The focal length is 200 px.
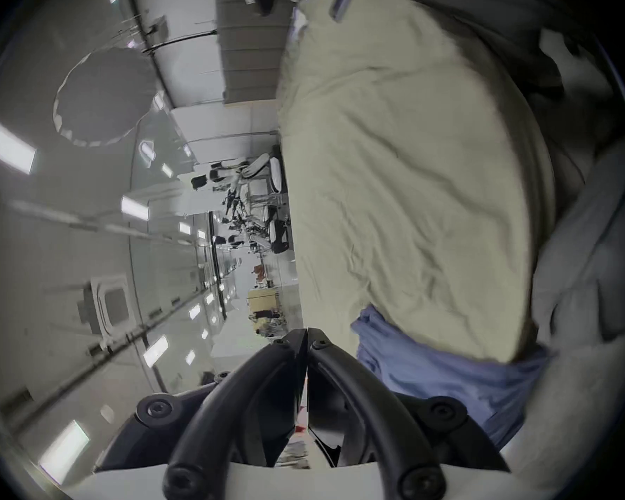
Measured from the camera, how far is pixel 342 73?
0.333 meters

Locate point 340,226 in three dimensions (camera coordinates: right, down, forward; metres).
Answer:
(0.075, -0.062, 0.522)

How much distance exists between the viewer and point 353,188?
1.389 feet

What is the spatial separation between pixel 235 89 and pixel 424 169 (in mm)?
1307

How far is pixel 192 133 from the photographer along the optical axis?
2.633m

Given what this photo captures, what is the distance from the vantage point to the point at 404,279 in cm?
30.4

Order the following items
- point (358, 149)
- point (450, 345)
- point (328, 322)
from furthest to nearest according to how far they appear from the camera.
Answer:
point (328, 322), point (358, 149), point (450, 345)

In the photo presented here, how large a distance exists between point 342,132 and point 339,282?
0.409 metres

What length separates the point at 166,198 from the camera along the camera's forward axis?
526.2 cm

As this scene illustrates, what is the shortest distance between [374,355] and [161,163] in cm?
1010.6

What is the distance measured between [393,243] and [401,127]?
18.8 cm

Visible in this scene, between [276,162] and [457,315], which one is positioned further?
[276,162]

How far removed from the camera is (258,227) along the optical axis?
5.483 meters

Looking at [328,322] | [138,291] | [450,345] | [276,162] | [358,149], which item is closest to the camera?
[450,345]

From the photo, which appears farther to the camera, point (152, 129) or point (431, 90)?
point (152, 129)

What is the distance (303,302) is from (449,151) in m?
1.098

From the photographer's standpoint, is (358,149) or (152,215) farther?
(152,215)

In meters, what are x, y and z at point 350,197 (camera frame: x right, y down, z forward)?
(0.089, -0.120, 0.443)

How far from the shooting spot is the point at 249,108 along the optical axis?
242.4cm

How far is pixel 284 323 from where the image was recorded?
6967 millimetres

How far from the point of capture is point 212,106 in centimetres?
210.5

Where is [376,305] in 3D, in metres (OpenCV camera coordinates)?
(0.134, 0.117, 0.392)

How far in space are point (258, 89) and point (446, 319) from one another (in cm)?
146.1
